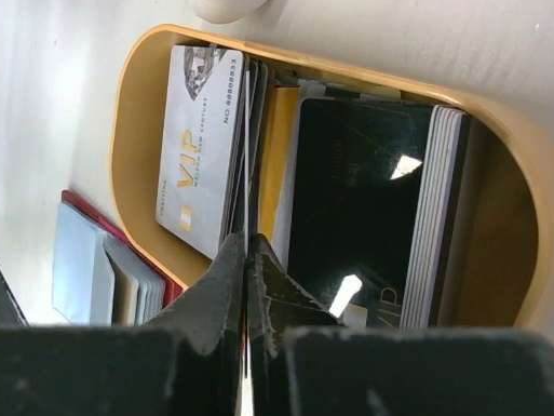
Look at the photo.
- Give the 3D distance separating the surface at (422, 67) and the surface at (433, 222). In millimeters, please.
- ~61 mm
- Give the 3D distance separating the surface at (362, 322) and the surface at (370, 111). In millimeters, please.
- ~69 mm
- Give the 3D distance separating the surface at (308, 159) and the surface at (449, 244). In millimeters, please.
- ~57 mm
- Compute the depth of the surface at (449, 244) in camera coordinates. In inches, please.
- ~5.1 in
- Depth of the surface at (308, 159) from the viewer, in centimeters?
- ~16.5 cm
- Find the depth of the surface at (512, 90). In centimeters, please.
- ~14.3 cm
